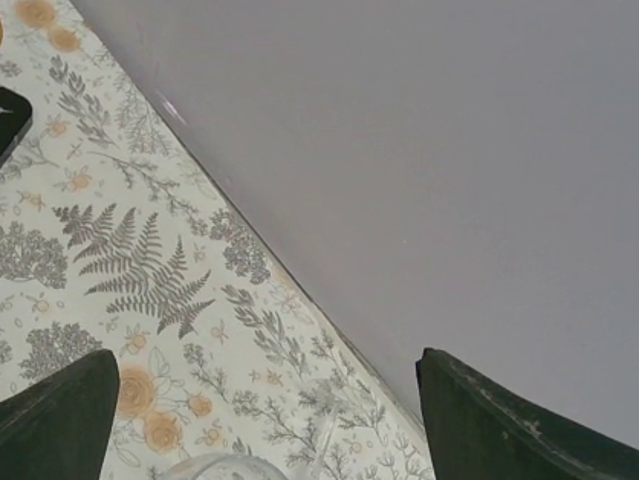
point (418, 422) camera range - 56 centimeters
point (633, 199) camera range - 35 centimeters
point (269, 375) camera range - 52 centimeters
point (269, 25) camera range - 46 centimeters
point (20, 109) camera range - 51 centimeters
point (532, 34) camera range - 34 centimeters
